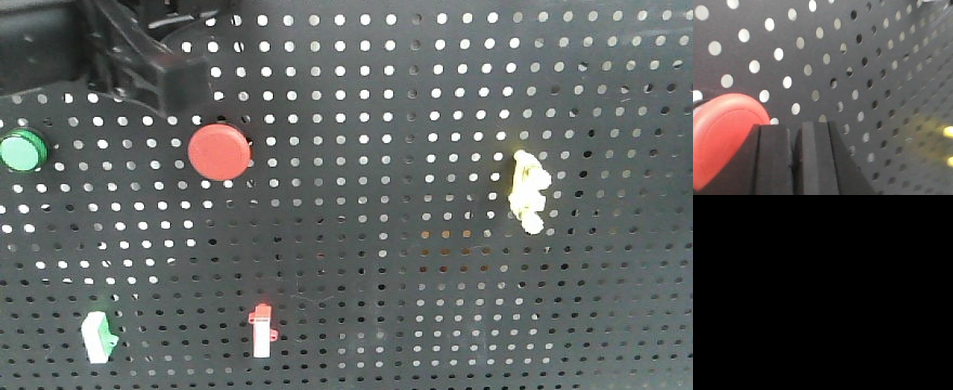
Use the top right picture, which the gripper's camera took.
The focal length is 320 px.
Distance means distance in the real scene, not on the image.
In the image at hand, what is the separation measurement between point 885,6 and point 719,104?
140 millimetres

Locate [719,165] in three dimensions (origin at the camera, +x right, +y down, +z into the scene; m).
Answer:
(-0.040, 0.026, 0.125)

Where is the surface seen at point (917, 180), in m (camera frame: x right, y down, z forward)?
(0.076, 0.066, 0.280)

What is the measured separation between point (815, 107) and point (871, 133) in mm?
55

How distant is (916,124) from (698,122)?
0.19 meters

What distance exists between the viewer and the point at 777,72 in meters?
0.16

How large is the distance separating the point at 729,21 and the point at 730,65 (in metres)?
0.02

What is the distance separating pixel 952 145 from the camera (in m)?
0.32

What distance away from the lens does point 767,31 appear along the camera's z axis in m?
0.15

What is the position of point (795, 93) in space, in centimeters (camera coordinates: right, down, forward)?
(-1.5, -0.2, 17.4)

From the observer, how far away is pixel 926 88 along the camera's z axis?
0.878ft

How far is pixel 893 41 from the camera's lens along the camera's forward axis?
22.8 cm

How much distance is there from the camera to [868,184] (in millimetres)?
83

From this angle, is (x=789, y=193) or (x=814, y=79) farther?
(x=814, y=79)

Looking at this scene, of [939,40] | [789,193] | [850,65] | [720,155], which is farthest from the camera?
[939,40]

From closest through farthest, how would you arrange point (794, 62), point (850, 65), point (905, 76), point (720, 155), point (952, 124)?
1. point (720, 155)
2. point (794, 62)
3. point (850, 65)
4. point (905, 76)
5. point (952, 124)

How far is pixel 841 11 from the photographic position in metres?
0.19

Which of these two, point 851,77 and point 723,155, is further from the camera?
point 851,77

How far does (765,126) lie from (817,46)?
8.2cm

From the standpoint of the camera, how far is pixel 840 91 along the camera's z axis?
198 millimetres

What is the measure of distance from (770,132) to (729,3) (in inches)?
2.68

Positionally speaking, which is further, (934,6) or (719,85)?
(934,6)

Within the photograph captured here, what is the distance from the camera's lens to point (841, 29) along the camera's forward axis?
190mm
